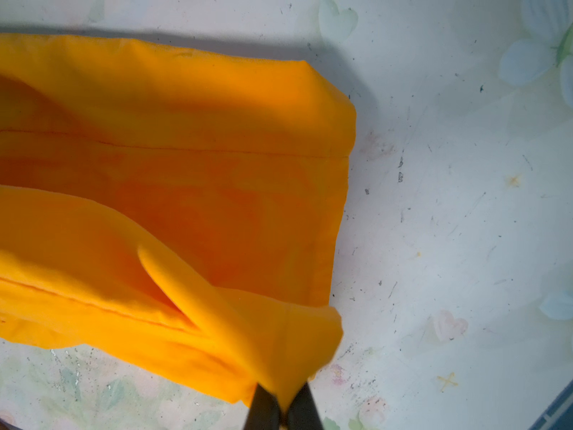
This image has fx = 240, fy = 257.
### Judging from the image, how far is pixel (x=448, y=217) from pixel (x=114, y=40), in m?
About 0.332 metres.

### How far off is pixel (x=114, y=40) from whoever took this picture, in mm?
Its depth is about 201 millimetres.

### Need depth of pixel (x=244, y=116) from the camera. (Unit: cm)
Roughly 21.0 centimetres from the viewpoint.

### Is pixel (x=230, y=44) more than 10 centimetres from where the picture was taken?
Yes.

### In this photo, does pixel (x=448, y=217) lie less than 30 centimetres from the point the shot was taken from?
Yes.

